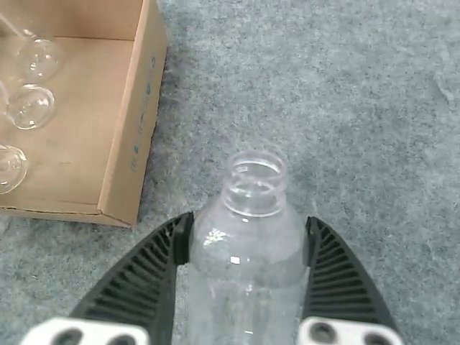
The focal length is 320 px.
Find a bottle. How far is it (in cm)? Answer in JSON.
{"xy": [248, 266], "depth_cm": 12.0}
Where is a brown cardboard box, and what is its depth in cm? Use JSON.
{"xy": [87, 157], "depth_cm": 24.6}
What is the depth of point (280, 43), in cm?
27.3
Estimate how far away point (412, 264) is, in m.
0.22
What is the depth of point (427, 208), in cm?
22.9
